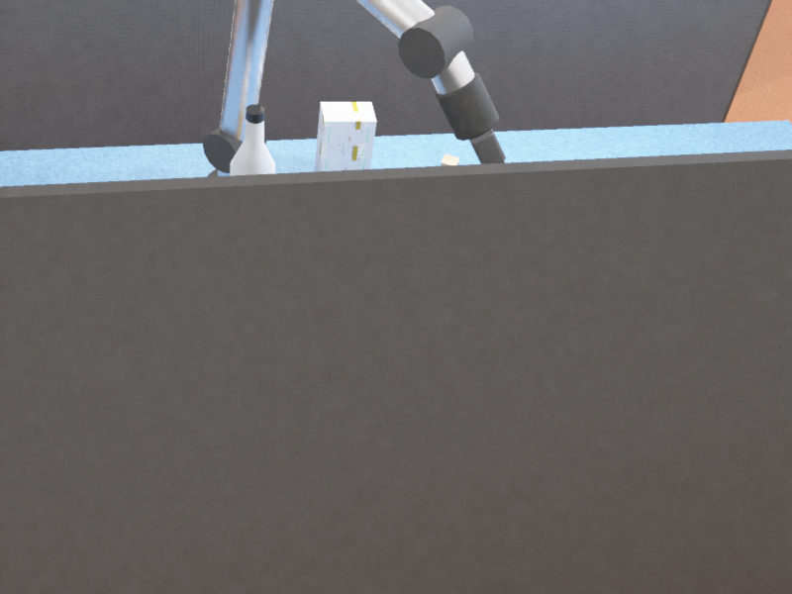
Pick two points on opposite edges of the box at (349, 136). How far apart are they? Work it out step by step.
True size ≈ 10.5 cm
Opposite edges: (318, 134), (373, 139)
Apparent size = √((373 − 318)² + (139 − 134)²) = 55 px
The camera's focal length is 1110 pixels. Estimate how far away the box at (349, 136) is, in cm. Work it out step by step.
Distance = focal length × true size ÷ apparent size = 1110 × 10.5 ÷ 55 = 211.9 cm
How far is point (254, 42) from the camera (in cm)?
183.4
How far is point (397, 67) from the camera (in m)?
2.496
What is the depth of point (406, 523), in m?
1.890
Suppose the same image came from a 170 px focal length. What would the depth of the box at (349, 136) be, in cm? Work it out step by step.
Distance = focal length × true size ÷ apparent size = 170 × 10.5 ÷ 55 = 32.5 cm
